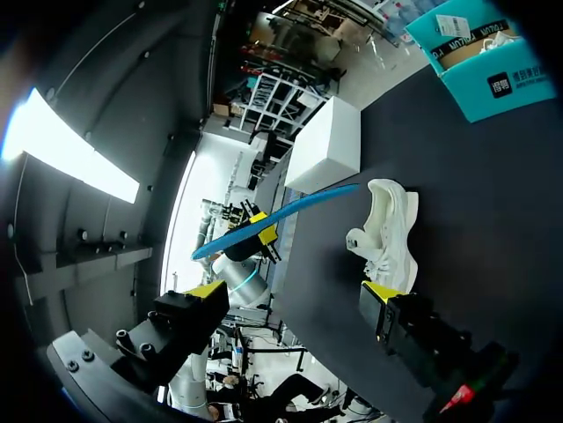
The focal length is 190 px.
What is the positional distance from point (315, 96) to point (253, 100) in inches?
52.74

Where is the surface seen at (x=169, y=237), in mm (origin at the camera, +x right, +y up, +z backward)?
(-3207, -525, -3930)

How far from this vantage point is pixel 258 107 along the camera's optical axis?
3.579 metres

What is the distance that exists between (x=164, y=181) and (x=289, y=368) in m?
5.013

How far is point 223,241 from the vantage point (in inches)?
8.70

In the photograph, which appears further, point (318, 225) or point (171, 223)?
point (171, 223)

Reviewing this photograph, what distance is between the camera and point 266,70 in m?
2.543

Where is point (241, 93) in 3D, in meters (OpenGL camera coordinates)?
(-1.104, 2.549, -3.109)

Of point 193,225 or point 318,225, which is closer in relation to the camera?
point 318,225

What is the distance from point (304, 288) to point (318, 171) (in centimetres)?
48.3

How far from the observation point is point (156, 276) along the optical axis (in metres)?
3.762

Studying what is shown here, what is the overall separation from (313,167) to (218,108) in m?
4.733

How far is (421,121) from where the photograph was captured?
36.8cm

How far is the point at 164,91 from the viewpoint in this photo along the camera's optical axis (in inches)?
95.29

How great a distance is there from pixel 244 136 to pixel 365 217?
5131 millimetres

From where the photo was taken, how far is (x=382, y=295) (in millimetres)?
83

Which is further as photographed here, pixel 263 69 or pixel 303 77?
pixel 303 77

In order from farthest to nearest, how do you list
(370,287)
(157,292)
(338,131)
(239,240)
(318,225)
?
(157,292) → (318,225) → (338,131) → (239,240) → (370,287)

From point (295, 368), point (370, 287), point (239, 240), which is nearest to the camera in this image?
point (370, 287)

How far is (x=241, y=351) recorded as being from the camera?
149.6cm

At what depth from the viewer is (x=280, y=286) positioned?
3.290 feet

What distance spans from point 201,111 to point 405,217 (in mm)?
5208

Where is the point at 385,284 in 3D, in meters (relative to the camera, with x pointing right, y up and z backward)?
(0.184, -0.136, -0.325)
